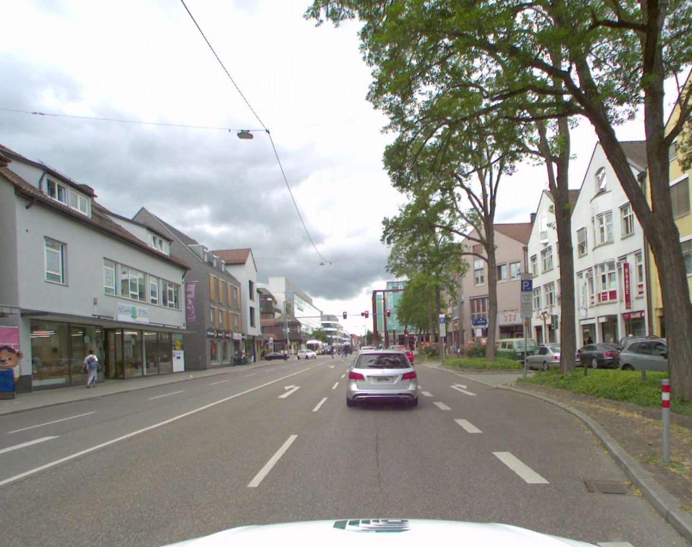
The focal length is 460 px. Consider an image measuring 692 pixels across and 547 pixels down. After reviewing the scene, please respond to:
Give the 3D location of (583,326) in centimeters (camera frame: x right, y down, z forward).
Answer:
(2238, 492, 4199)

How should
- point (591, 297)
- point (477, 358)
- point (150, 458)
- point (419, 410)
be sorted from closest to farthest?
point (150, 458) → point (419, 410) → point (477, 358) → point (591, 297)

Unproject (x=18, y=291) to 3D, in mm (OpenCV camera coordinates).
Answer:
(-12917, 815, 18853)

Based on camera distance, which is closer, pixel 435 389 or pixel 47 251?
pixel 435 389

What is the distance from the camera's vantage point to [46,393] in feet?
62.5

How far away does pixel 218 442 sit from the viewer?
723 cm

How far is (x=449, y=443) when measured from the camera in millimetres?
6813

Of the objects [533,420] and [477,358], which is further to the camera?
[477,358]

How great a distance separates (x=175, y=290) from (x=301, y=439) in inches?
1205

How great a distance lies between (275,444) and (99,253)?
856 inches

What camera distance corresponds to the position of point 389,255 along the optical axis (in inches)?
1729

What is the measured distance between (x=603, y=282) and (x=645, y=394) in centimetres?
2687

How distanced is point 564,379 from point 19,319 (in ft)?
66.9

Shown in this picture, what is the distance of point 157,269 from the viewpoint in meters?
31.7

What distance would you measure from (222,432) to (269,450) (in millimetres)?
1929

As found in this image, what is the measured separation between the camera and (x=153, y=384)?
76.2 ft

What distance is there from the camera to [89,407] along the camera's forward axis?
13.9m

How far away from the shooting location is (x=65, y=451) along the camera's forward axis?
6.88 metres

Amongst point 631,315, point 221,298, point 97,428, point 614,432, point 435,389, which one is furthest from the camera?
point 221,298

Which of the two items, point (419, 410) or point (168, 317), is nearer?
point (419, 410)

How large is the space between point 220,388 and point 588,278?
30575mm

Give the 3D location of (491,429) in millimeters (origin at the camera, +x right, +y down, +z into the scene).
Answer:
(2637, 2766, 7877)

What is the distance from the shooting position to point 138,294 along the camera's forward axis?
28898mm
